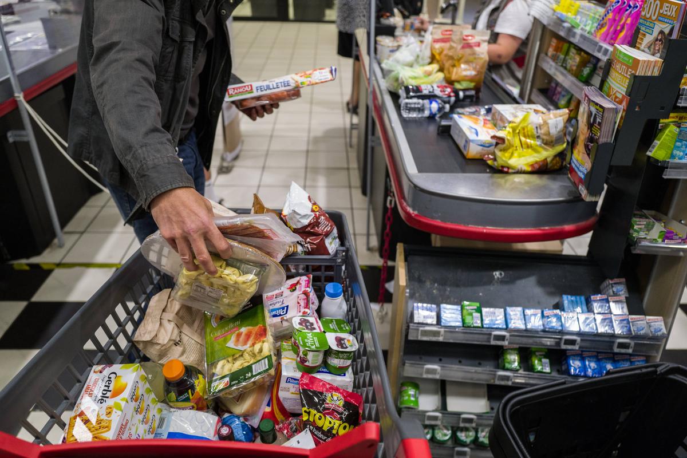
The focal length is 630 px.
Prompt: The red snack package at pixel x=310, y=222 — depth (meters)? Format: JSON
Response: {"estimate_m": 1.55}

Prompt: What depth does the camera see the spot at x=268, y=387 at (meters)? Format: JSON
Response: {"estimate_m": 1.42}

Prompt: Does the chips bag at pixel x=531, y=143 lie farther from the camera than the pasta package at pixel x=238, y=352? Format: JSON
Response: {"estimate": true}

Prompt: depth from camera for the cracker box at pixel x=113, y=406
Measure in meters. Format: JSON
Response: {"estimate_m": 1.22}

Prompt: What is the depth value of the activia yogurt pot at pixel x=340, y=352 (meters)? Format: JSON
Response: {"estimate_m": 1.32}

